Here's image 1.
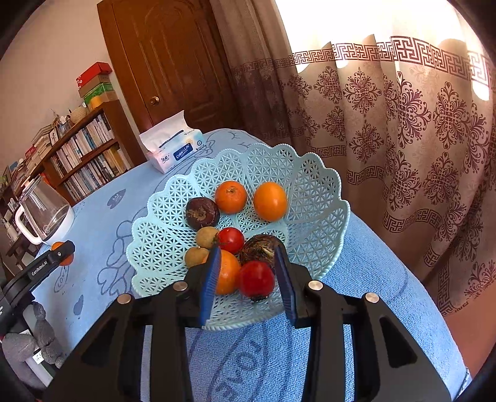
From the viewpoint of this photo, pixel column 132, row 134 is 1171mm away.
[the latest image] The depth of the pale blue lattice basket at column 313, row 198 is 184mm.
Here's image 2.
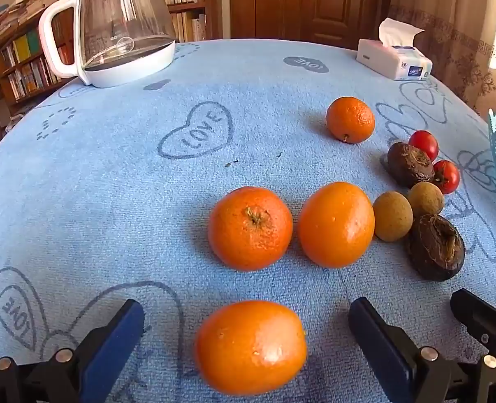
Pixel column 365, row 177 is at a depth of 169mm.
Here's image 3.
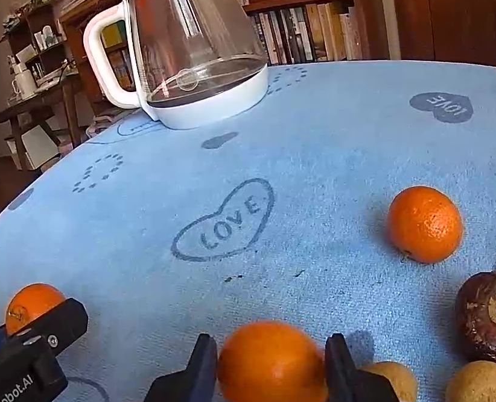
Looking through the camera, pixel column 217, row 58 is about 384mm away.
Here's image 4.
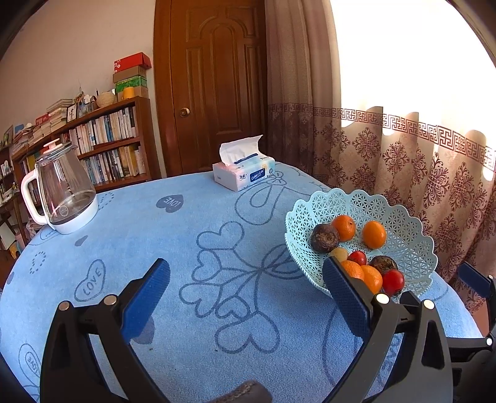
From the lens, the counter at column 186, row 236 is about 289mm away.
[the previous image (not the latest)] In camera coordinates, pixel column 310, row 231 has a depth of 215mm.
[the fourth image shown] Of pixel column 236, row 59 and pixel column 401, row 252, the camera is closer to pixel column 401, row 252.
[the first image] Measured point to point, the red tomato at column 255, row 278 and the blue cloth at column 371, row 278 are 100mm apart.
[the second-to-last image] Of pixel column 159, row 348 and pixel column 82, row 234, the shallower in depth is pixel column 159, row 348.
